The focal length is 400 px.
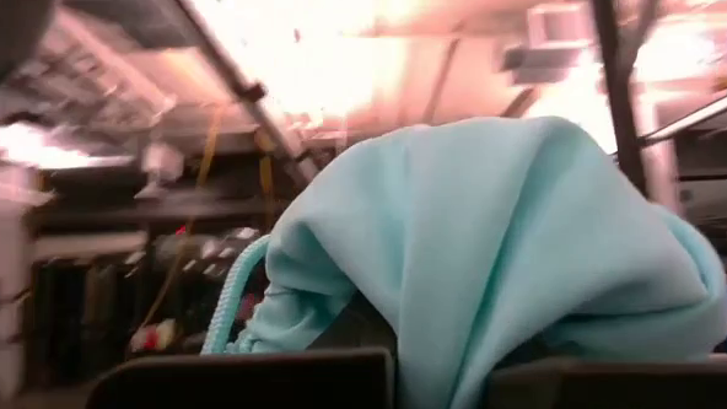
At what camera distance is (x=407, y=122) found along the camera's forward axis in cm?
382.0

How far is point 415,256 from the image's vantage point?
73 millimetres

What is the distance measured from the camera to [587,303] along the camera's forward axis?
0.070 metres

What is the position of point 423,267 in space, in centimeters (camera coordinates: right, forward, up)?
(1.1, 7.2, -1.1)

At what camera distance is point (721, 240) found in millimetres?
3958

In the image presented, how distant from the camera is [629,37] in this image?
51.6cm

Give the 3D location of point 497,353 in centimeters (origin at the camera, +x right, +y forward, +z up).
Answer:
(2.0, 5.9, -2.3)

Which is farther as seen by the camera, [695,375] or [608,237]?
[608,237]

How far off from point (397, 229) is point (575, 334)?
0.041 m

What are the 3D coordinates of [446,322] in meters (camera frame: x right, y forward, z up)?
(0.014, 0.066, -0.020)

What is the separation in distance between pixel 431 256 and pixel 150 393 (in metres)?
0.049

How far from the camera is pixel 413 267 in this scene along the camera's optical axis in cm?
7.2

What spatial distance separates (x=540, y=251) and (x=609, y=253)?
0.013 metres

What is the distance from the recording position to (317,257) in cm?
9.4

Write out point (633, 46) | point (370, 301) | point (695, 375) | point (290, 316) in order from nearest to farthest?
1. point (695, 375)
2. point (370, 301)
3. point (290, 316)
4. point (633, 46)

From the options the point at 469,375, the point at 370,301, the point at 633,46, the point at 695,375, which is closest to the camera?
the point at 695,375

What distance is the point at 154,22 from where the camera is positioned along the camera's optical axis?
1.773 m

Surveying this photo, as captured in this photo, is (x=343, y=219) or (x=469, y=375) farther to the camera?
(x=343, y=219)

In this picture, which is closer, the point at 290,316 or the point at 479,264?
the point at 479,264

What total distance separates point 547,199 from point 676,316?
0.036 metres

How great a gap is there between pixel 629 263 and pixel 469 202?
0.031m

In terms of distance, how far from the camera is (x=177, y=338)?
11.755 ft
